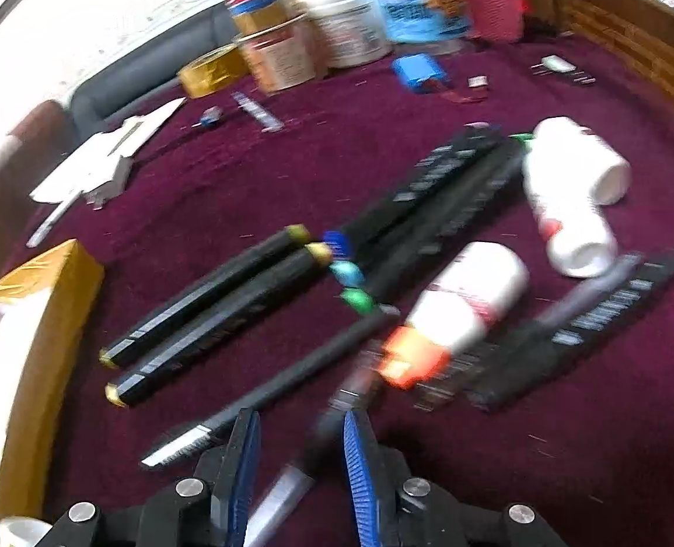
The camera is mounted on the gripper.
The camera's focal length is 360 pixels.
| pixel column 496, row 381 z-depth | 5 inches |
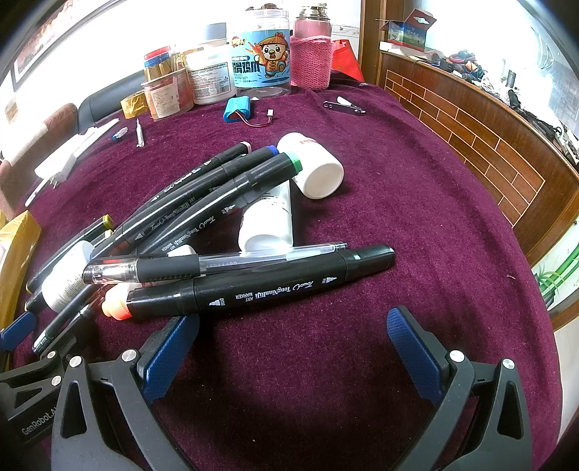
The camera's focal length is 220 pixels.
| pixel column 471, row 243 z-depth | 5 inches |
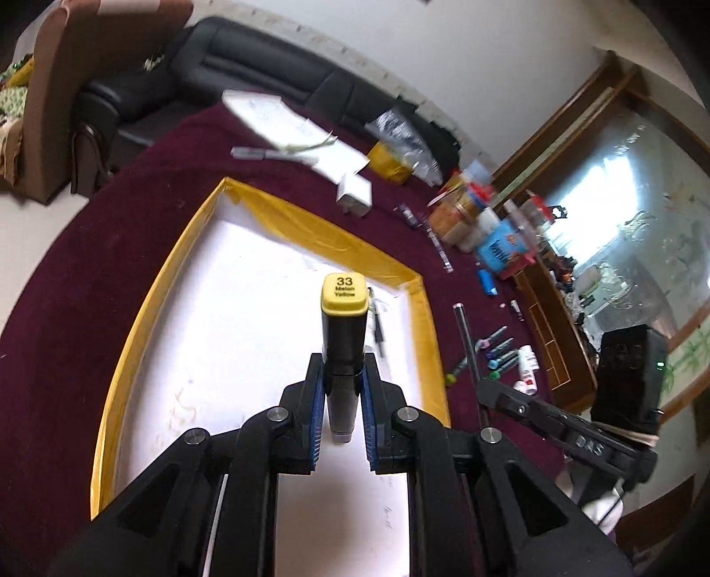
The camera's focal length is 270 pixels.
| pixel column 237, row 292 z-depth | 8 inches |
